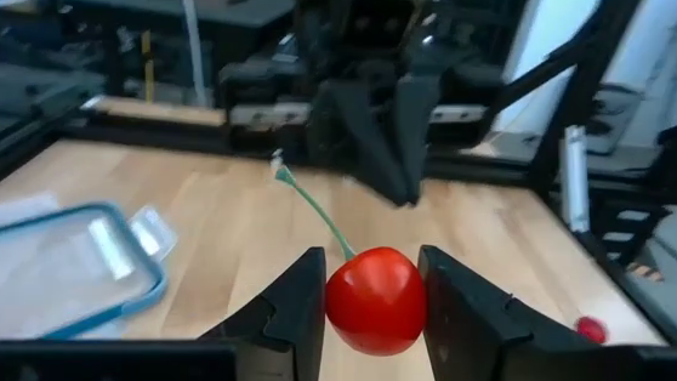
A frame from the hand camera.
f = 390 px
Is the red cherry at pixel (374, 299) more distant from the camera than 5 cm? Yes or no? yes
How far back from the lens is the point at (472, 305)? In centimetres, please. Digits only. 7.0
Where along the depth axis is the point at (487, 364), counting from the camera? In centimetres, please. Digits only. 6.3
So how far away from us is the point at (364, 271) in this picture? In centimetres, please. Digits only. 8.6
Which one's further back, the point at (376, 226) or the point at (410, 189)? point at (376, 226)
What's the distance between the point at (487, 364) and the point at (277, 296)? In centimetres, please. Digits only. 3.8
